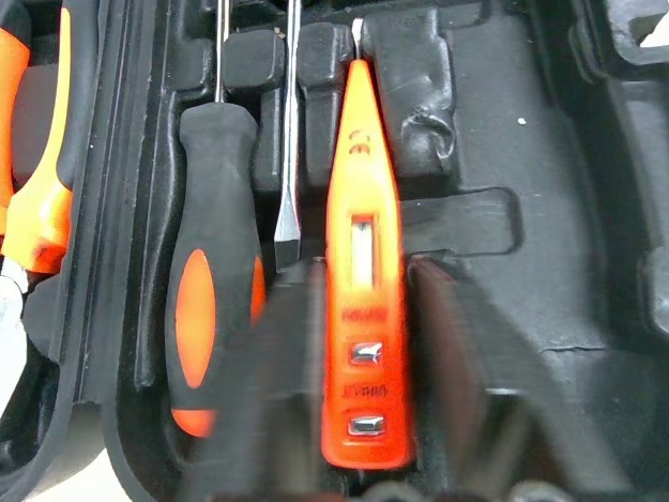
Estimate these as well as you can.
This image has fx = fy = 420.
the spot at pixel [310, 73] observed depth:
11.8 cm
nearer the camera, the spot at pixel [555, 139] or the spot at pixel [328, 388]:
The spot at pixel [328, 388]
line length the spot at pixel [623, 207] to the spot at pixel [555, 139]:
2.8 cm
Distance (the spot at pixel [40, 78], the spot at pixel [130, 343]):
10.4 cm
camera range to the spot at pixel [130, 343]:
10.5 cm
Distance (the spot at pixel [310, 73], the spot at pixel [328, 388]):
8.4 cm
more remote of the spot at pixel [356, 51] and the spot at pixel [623, 207]:
The spot at pixel [356, 51]
